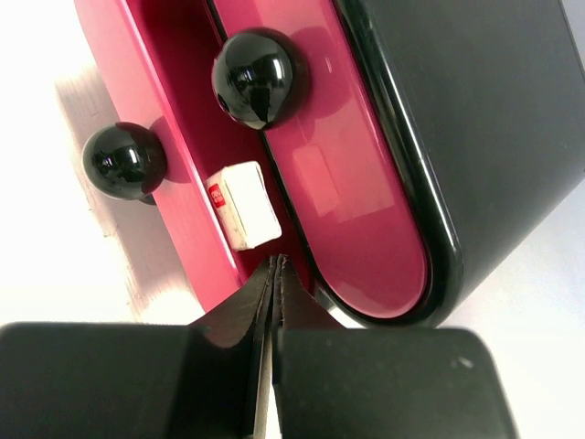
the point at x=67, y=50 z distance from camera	0.220 m
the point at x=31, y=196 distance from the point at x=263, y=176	0.144 m
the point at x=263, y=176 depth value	0.146 m
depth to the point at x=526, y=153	0.141 m
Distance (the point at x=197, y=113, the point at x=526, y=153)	0.132 m
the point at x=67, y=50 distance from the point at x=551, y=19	0.278 m
